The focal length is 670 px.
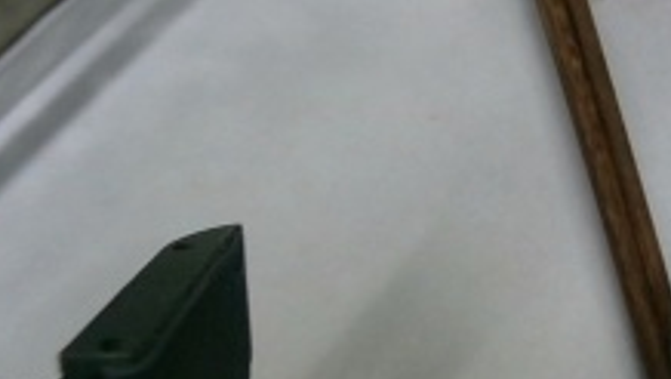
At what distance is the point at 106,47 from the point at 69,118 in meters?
0.02

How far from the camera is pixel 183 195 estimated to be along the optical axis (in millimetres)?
163

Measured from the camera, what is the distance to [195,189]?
16.3cm

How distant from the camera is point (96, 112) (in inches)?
6.74

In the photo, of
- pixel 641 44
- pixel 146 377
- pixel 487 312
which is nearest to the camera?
pixel 146 377

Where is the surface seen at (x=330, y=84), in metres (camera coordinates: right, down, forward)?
(-0.001, -0.026, 0.171)

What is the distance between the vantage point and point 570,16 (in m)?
0.17

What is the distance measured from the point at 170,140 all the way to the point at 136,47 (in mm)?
28

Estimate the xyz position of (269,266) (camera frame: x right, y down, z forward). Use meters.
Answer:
(-0.015, 0.018, 0.156)

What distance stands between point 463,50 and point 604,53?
0.04 meters

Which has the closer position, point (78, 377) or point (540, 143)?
point (78, 377)

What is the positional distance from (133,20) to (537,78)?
0.10 metres

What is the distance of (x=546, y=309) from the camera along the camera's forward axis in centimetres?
14.9

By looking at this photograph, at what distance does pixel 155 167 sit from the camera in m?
0.17

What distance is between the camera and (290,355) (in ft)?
0.49

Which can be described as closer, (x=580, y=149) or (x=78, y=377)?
(x=78, y=377)

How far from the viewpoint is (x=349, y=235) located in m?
0.16

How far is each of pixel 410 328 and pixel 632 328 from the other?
0.169ft

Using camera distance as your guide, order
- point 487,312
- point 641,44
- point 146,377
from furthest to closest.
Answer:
point 641,44, point 487,312, point 146,377

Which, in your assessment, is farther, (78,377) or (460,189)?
(460,189)

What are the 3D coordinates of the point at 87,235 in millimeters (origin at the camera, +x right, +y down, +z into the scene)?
(-57, 11, 160)

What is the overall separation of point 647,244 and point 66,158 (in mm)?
140

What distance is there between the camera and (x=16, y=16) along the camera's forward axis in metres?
0.17
